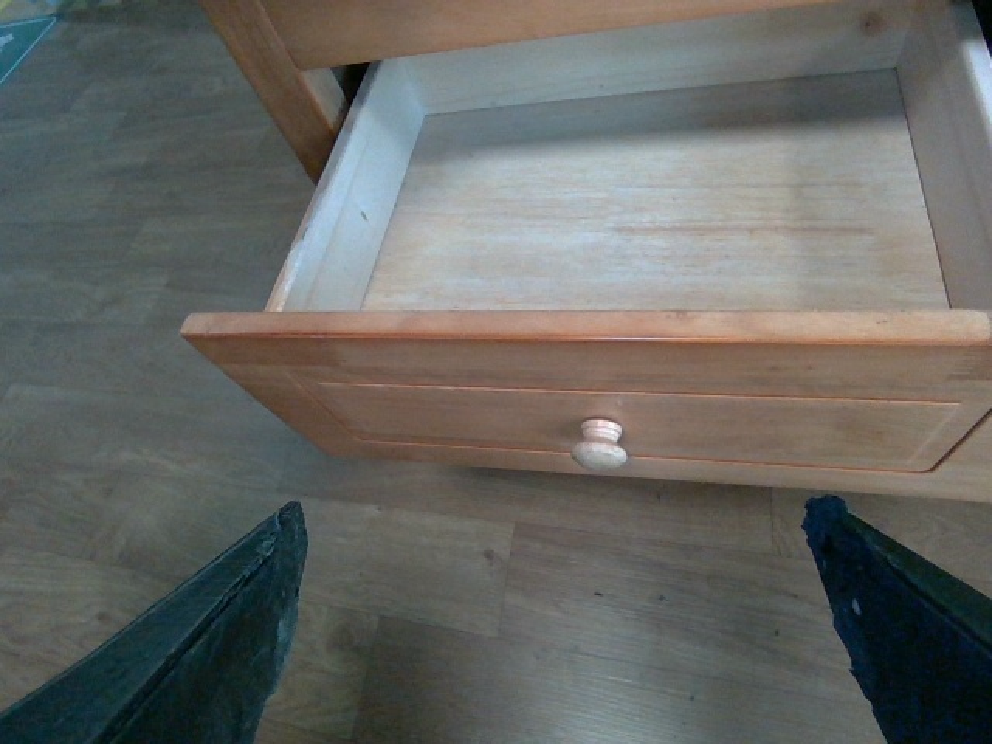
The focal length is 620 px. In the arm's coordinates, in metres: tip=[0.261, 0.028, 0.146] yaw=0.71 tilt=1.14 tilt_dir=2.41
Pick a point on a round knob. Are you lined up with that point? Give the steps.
Round knob: at (597, 453)
Where the gripper would land if lowered straight down: (659, 740)
Gap right in the picture: about -0.002 m
Gap up in the picture: about 0.088 m
Picture right, in the arm's axes = (cos(yaw), sin(yaw)) = (cos(0.71), sin(0.71)) = (0.758, 0.652)
Picture up, in the arm's axes = (-sin(yaw), cos(yaw)) = (-0.652, 0.758)
Move = gap right * picture right + gap up * picture up = -0.002 * (0.758, 0.652) + 0.088 * (-0.652, 0.758) = (-0.059, 0.065) m
Goal = tip + move = (0.261, 0.028) + (-0.059, 0.065) = (0.202, 0.093) m
Distance to move = sqrt((-0.059)^2 + 0.065^2) = 0.088 m
Lined up (within 0.02 m)? 0.088 >= 0.02, so no
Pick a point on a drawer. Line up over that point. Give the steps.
Drawer: at (704, 236)
Where the gripper would land if lowered straight down: (659, 740)
Gap right in the picture: about 0.070 m
Gap up in the picture: about 0.244 m
Picture right, in the arm's axes = (cos(yaw), sin(yaw)) = (cos(0.71), sin(0.71)) = (0.758, 0.652)
Picture up, in the arm's axes = (-sin(yaw), cos(yaw)) = (-0.652, 0.758)
Move = gap right * picture right + gap up * picture up = 0.070 * (0.758, 0.652) + 0.244 * (-0.652, 0.758) = (-0.106, 0.231) m
Goal = tip + move = (0.261, 0.028) + (-0.106, 0.231) = (0.155, 0.259) m
Distance to move = sqrt((-0.106)^2 + 0.231^2) = 0.254 m
Lined up before the move (within 0.02 m)? 0.254 >= 0.02, so no
